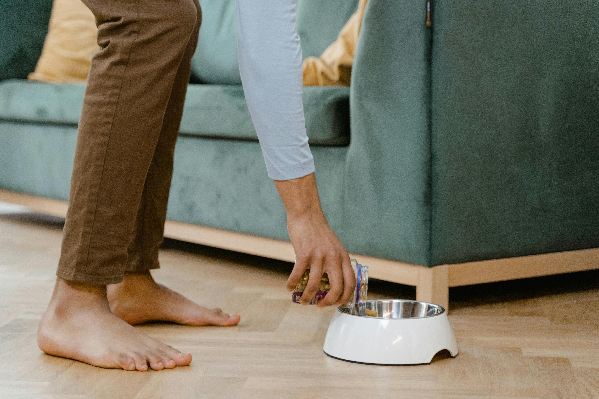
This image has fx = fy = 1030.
At its longest, the stainless steel bowl insert measures roughly 18 centimetres.
At its longest, the dog bowl at x=390, y=334 measures roughly 20 centimetres.
At its longest, the black rubber ring on bowl at x=380, y=364 measures roughly 21 centimetres.
Along the camera's viewing axis, the dog bowl at x=390, y=334 is 162 centimetres out.
